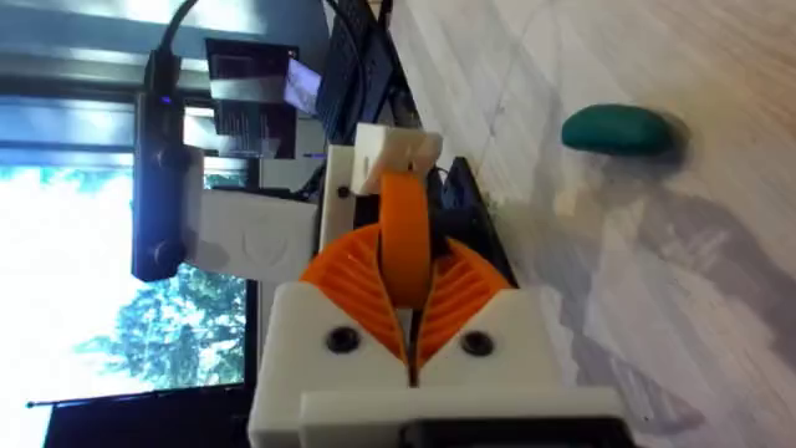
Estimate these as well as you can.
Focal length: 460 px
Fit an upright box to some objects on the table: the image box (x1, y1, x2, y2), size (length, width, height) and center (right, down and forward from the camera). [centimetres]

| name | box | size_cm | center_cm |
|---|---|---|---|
| green oval object | [562, 105, 675, 157] | [7.2, 2.8, 3.0] | [14.0, -5.8, 28.3] |

